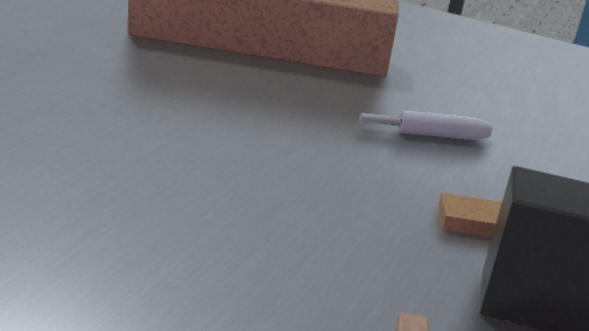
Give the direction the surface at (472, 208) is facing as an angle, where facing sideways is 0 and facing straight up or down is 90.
Approximately 90°
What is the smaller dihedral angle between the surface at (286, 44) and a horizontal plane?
Approximately 90°
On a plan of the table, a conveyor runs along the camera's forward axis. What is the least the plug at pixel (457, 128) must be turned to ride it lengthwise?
Approximately 84°
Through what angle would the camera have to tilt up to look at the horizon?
Approximately 28°
